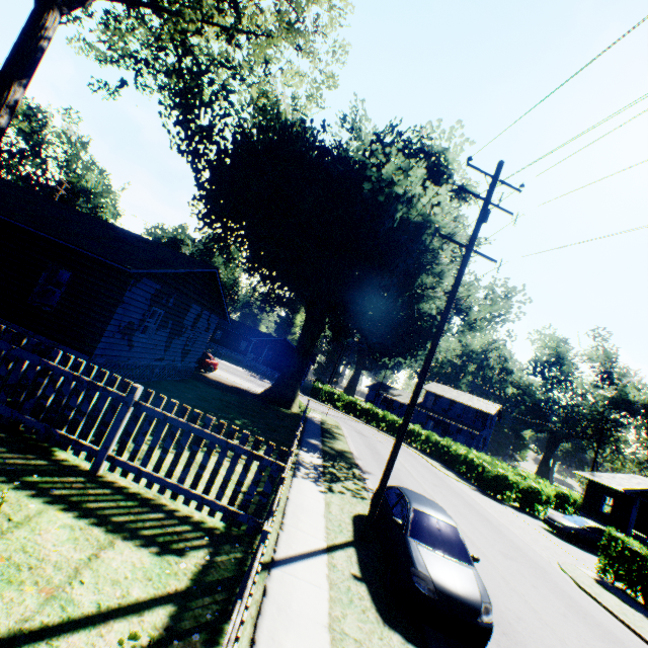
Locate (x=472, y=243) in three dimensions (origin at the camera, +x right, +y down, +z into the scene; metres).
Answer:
(4.47, -2.43, 9.77)

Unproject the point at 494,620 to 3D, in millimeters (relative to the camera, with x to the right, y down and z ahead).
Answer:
(4034, 7002, 7660)

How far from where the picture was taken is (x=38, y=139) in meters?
66.7

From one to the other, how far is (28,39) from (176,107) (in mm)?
8224

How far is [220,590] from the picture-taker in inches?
201

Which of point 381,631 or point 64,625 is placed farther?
point 381,631

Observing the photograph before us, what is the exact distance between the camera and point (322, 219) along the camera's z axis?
62.2 feet

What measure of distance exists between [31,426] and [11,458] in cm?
91

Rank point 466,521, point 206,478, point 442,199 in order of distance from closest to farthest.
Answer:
point 206,478 < point 466,521 < point 442,199

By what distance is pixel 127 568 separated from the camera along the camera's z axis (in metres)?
4.80

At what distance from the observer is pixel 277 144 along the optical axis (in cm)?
1816

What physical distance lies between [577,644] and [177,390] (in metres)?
17.2

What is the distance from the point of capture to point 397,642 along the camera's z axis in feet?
17.9

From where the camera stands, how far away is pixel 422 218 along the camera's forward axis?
61.3 feet

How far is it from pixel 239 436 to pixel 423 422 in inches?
1833

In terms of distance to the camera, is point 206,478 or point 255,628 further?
point 206,478

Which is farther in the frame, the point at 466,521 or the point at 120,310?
the point at 466,521

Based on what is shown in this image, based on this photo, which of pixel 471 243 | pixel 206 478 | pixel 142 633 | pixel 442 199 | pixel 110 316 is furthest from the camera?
pixel 442 199

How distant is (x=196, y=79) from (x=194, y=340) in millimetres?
13061

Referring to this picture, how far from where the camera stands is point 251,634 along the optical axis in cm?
446

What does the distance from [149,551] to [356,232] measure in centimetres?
1940

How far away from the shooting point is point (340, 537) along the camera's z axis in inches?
327

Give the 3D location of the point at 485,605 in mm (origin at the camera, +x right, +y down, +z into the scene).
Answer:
(3148, 5497, 6316)
